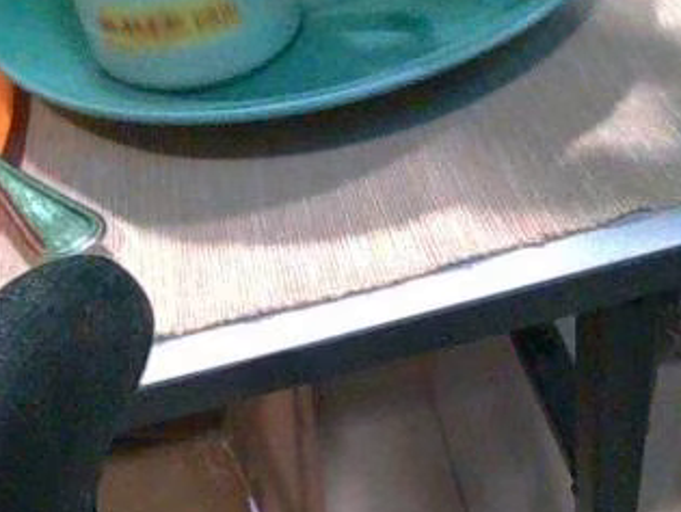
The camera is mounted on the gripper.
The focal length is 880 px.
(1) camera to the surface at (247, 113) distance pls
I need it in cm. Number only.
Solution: 23.1
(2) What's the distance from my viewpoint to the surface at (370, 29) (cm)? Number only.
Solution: 29.4
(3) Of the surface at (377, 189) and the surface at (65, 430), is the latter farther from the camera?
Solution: no
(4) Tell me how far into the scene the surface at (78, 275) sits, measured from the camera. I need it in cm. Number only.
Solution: 9.0
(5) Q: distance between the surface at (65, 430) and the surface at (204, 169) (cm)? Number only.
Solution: 19.1
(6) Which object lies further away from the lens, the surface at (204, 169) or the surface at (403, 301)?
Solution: surface at (204, 169)
